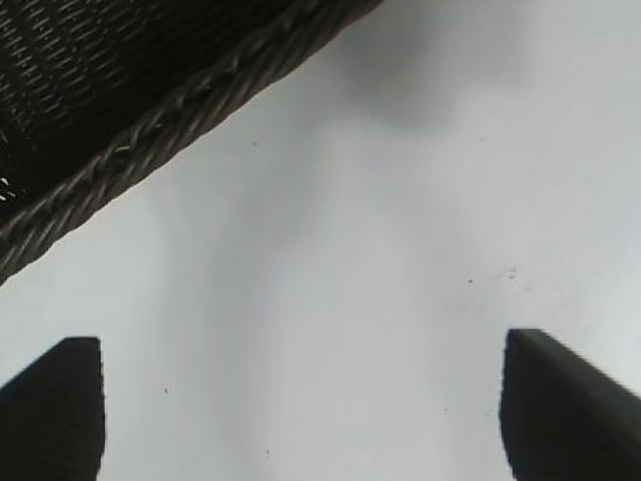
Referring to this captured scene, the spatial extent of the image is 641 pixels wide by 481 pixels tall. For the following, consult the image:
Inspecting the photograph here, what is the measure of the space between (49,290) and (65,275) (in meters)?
0.014

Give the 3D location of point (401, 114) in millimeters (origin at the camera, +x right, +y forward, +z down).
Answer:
(34, 295, -53)

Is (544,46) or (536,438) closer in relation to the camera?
(536,438)

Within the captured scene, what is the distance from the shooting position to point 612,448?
0.088 metres

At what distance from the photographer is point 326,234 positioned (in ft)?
1.018

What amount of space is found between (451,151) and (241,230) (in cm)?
10.0

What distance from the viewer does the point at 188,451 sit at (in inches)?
13.59

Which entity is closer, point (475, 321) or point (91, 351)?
point (91, 351)

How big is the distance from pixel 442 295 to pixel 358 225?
4.5 cm

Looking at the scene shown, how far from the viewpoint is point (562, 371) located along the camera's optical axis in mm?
104

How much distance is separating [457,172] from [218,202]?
0.356 feet

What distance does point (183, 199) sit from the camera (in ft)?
1.082

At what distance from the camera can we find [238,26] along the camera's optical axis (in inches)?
11.74

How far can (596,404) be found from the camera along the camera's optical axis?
9.5 centimetres

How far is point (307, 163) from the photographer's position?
0.309 m

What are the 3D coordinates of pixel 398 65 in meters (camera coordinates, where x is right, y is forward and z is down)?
(0.032, 0.292, -0.072)

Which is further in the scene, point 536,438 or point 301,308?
point 301,308

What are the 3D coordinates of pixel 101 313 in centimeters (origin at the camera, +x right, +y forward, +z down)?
(-10.9, 35.3, 3.6)

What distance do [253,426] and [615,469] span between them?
25.9 centimetres

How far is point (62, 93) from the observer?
32.8 centimetres

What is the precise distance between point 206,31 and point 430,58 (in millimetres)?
97
